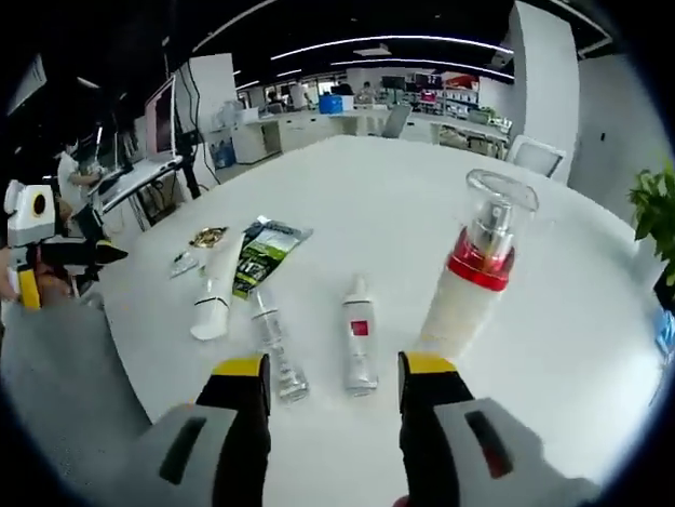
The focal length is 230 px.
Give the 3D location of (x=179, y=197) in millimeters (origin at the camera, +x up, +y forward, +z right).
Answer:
(532, 1720, -1485)

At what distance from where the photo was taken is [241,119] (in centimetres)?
290.8

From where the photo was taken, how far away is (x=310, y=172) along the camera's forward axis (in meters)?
0.60

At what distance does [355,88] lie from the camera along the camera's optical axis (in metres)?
4.58

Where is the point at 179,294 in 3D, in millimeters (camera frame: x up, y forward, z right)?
(-58, 260, -222)

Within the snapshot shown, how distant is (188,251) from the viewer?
1.119ft

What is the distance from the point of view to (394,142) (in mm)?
883

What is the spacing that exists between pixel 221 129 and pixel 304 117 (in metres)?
1.83

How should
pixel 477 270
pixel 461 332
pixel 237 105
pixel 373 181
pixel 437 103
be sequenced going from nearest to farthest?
pixel 477 270, pixel 461 332, pixel 373 181, pixel 237 105, pixel 437 103

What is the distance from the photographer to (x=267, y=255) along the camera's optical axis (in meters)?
0.31

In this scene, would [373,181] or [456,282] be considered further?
[373,181]

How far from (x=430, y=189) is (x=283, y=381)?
46.7cm

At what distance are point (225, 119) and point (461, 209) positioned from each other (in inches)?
159.76

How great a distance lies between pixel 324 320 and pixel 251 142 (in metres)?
3.72

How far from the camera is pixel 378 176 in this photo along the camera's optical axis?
53.3 centimetres

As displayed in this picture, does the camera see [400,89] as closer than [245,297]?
No

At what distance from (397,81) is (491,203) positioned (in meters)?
5.66

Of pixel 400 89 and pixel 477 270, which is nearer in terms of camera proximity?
pixel 477 270

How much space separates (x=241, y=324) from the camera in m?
0.22

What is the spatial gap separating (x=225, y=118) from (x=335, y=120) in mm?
2115

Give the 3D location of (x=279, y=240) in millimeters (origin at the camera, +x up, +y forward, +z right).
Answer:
(20, 340, -89)

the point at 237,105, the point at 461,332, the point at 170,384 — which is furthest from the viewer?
the point at 237,105

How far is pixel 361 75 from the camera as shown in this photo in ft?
14.12
